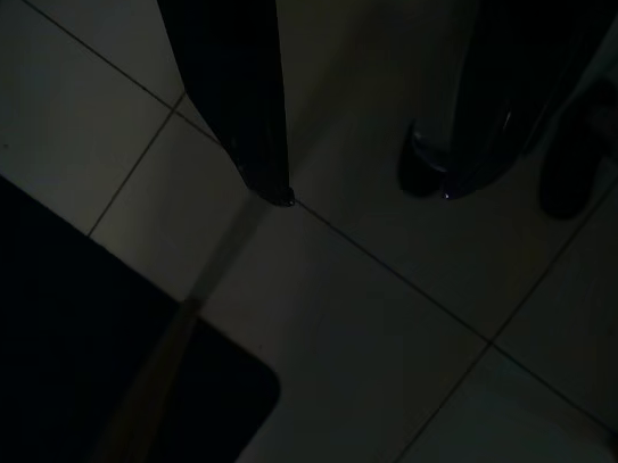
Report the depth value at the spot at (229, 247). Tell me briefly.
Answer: Roughly 69.2 centimeters.
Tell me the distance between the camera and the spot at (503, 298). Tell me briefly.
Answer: Close to 65.5 centimeters.
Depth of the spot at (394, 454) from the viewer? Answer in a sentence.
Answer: The camera is 68.8 centimeters from the spot at (394, 454).
